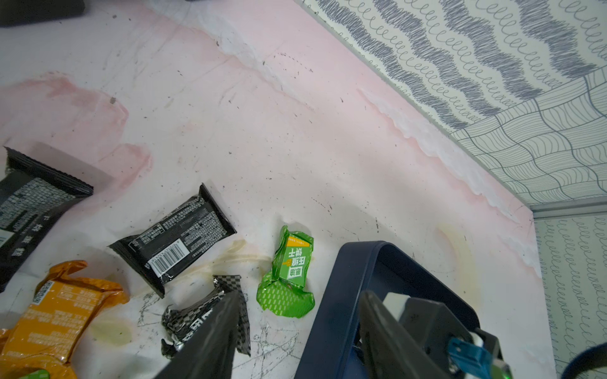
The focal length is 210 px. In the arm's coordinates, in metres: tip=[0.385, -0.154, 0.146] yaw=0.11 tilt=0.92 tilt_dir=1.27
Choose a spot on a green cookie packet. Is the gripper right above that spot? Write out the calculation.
Green cookie packet: at (283, 296)
Where the gripper would land: (236, 284)
Gap right in the picture ≈ 0.037 m
Gap up in the picture ≈ -0.009 m
Picture right, in the arm's axes = (cos(yaw), sin(yaw)) = (cos(0.11), sin(0.11)) = (0.994, 0.110)
Picture up, in the arm's axes = (-sin(yaw), cos(yaw)) = (-0.110, 0.994)
Move = gap right × picture right + gap up × picture up = 0.037 × (0.994, 0.110) + (-0.009) × (-0.110, 0.994) = (0.038, -0.005) m
Goal = tip + move = (0.385, -0.154) + (0.038, -0.005) = (0.423, -0.159) m
Distance to move = √(0.038² + (-0.005)²) = 0.038 m
Lined up (within 0.02 m)? 0.038 ≥ 0.02, so no
